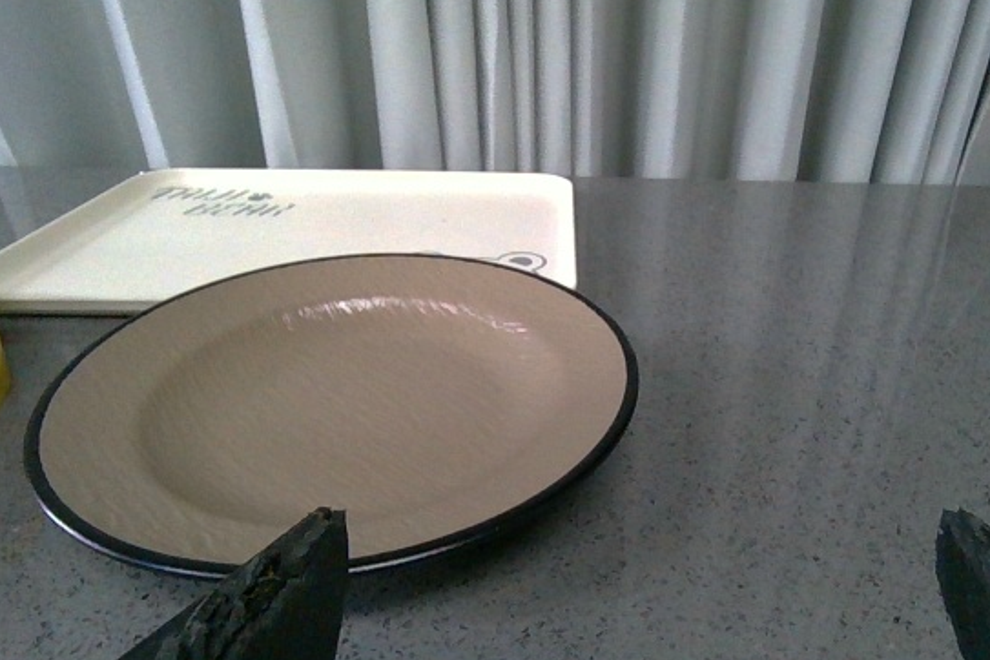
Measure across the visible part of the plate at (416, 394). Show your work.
Real span ≈ 21.3 cm
Opposite edges: (30, 424), (633, 403)
Span in the image = √((633 − 30)² + (424 − 403)²) = 603 px
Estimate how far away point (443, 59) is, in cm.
64.4
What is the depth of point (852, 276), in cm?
50.9
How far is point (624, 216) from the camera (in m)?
0.614
